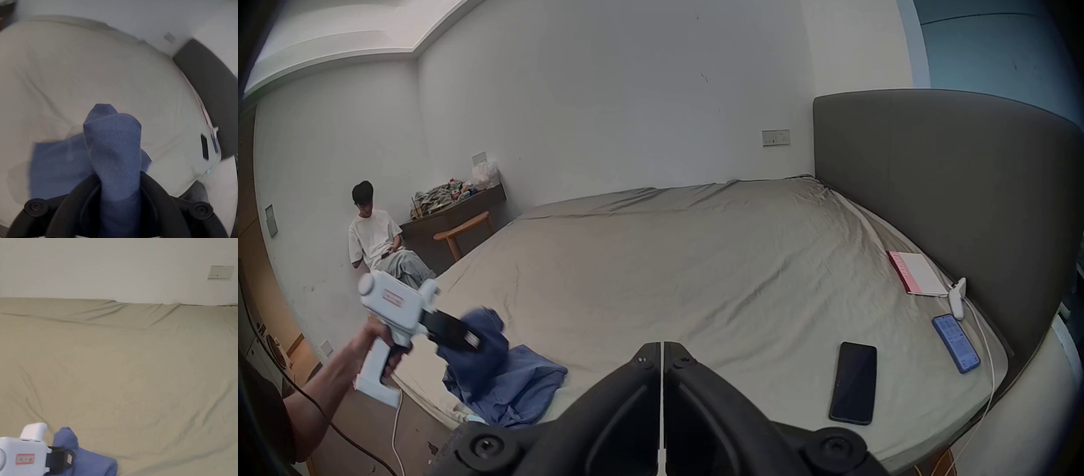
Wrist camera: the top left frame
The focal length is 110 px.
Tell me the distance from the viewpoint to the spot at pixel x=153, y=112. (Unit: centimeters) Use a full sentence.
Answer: The distance from the camera to the spot at pixel x=153, y=112 is 38.8 cm.
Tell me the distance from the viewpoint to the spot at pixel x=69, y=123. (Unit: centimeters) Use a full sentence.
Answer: The distance from the camera to the spot at pixel x=69, y=123 is 22.8 cm.
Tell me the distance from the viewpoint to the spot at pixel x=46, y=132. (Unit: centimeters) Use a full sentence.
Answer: The distance from the camera to the spot at pixel x=46, y=132 is 19.3 cm.
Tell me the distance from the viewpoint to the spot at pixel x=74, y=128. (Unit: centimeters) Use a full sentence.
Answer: The distance from the camera to the spot at pixel x=74, y=128 is 22.8 cm.
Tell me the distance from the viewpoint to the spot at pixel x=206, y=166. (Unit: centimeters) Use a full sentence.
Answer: The distance from the camera to the spot at pixel x=206, y=166 is 40.9 cm.
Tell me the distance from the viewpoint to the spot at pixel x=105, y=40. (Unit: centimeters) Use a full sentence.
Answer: The distance from the camera to the spot at pixel x=105, y=40 is 57.8 cm.
